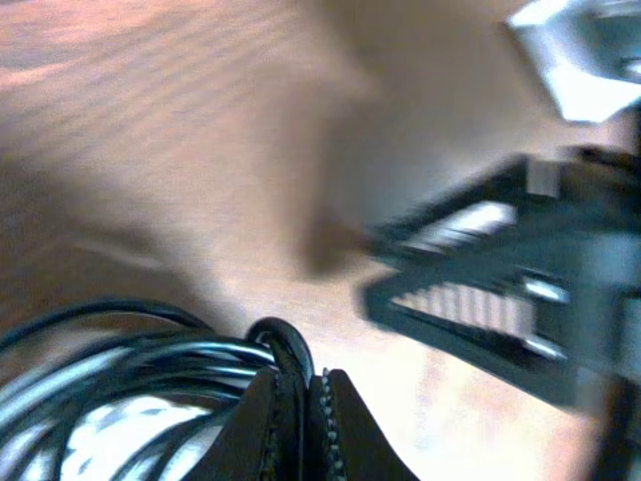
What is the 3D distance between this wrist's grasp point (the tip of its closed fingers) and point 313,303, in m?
0.094

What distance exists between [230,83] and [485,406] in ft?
0.729

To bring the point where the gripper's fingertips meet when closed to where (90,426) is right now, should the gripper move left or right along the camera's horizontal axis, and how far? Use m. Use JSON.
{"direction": "left", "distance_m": 0.064}

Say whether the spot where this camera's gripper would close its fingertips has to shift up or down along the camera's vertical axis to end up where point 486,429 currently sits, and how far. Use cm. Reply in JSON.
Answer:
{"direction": "down", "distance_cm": 7.5}

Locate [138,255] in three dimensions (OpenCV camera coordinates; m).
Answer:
(-0.063, 0.005, 0.147)

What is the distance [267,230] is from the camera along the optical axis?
17.8 centimetres

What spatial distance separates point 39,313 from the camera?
128mm

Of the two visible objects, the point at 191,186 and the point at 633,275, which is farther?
the point at 191,186

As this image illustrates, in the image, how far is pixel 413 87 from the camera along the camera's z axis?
0.240 meters

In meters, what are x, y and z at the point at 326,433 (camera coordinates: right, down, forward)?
(0.001, 0.032, 0.072)

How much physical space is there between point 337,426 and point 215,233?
0.109 metres

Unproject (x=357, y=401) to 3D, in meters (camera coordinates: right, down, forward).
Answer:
(0.007, 0.029, 0.078)

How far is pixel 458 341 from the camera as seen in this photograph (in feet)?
0.500

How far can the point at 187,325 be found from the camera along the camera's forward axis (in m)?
0.153

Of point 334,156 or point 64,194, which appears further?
point 334,156

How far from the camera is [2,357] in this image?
0.398ft

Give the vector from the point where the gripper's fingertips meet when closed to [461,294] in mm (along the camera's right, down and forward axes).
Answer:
(51, -16, 49)

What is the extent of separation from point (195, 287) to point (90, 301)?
36mm

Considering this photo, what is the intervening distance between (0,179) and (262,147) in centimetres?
9.3

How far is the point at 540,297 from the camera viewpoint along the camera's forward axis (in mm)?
132

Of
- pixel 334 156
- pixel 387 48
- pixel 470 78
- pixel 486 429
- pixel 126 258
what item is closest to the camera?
pixel 126 258

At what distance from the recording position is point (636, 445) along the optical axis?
1.091 ft

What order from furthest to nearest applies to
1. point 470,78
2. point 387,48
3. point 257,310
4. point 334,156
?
1. point 470,78
2. point 387,48
3. point 334,156
4. point 257,310

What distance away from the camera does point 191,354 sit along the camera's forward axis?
137 millimetres

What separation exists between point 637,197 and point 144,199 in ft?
0.526

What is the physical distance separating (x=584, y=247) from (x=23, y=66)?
0.571 feet
